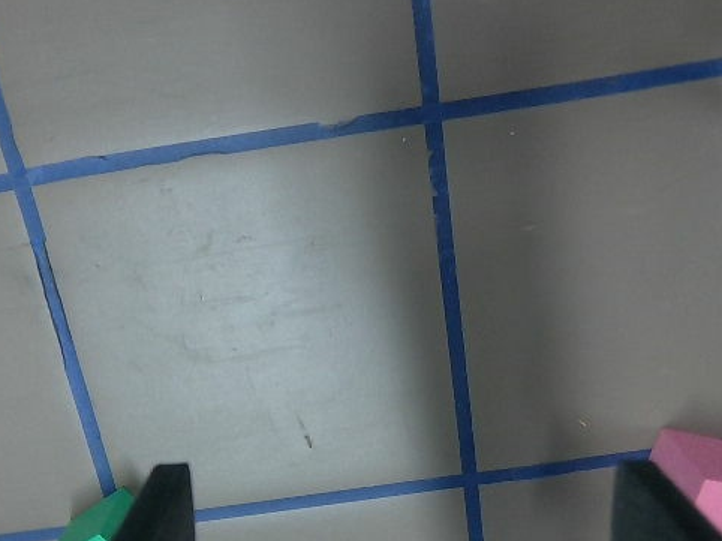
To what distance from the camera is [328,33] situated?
0.387 metres

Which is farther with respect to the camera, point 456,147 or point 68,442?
point 68,442

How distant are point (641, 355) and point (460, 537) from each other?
0.173 meters

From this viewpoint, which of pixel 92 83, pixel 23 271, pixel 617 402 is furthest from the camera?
pixel 617 402

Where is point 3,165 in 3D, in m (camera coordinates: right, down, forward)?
(-0.206, -0.060, 0.404)

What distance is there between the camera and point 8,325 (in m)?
0.430

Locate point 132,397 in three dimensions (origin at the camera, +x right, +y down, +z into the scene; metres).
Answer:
(-0.147, 0.082, 0.445)

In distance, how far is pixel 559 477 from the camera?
46.4cm

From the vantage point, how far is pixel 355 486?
0.464 m

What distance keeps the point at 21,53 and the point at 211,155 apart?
0.115m

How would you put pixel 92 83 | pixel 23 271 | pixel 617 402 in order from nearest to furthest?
pixel 92 83
pixel 23 271
pixel 617 402

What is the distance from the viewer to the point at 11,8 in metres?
0.381

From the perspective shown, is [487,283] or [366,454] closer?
[487,283]

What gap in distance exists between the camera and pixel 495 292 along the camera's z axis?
429 mm

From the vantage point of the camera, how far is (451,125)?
1.317ft

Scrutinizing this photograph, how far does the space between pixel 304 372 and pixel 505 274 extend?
0.455 ft

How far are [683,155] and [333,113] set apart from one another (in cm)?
20.2

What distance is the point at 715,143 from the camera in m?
0.406

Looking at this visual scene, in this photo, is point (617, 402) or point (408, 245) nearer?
point (408, 245)

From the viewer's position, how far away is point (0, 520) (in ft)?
1.535

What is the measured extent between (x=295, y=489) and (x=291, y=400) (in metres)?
0.066

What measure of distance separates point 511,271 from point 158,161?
0.716ft

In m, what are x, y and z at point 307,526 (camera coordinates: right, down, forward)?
(-0.036, 0.176, 0.472)
